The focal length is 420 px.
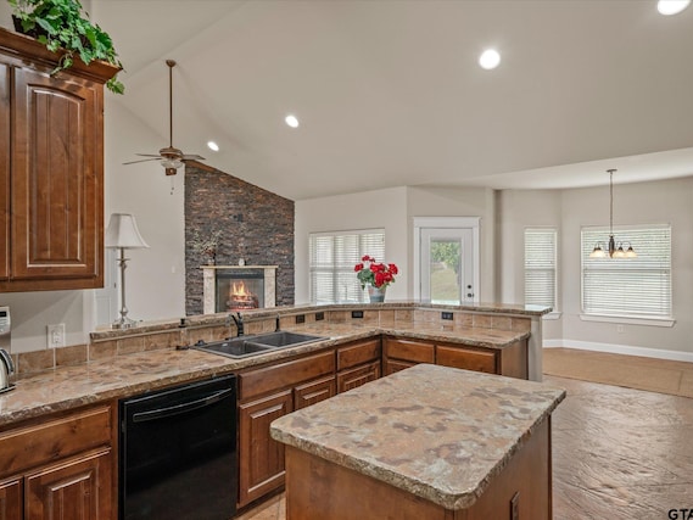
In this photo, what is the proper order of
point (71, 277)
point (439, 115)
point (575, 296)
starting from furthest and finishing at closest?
point (575, 296), point (439, 115), point (71, 277)

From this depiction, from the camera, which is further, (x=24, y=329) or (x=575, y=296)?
(x=575, y=296)

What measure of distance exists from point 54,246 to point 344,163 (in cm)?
464

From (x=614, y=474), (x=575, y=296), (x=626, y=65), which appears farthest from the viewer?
(x=575, y=296)

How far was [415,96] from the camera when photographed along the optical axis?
4.55 m

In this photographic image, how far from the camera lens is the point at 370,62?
4.24 m

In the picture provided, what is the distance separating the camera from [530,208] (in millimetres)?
7359

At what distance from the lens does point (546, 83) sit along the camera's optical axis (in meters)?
4.03

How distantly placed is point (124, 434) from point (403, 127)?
4.33 meters

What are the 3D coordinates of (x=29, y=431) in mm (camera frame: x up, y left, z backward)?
(-700, 1291, -1685)

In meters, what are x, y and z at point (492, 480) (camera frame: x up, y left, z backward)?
(-0.64, -0.42, -1.23)

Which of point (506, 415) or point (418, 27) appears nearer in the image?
point (506, 415)

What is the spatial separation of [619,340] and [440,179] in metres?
4.04

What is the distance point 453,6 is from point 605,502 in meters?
3.78

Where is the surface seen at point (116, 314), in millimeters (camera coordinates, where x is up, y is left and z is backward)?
(-857, 3602, -6501)

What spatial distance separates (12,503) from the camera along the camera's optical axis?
1.64 metres

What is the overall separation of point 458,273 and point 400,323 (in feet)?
10.4

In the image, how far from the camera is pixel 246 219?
26.5ft

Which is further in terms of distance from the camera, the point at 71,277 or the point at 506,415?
the point at 71,277

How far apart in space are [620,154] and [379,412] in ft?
15.3

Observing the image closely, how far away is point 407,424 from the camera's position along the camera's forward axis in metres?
1.46

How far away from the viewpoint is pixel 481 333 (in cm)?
340

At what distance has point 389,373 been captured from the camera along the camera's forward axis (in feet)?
11.6
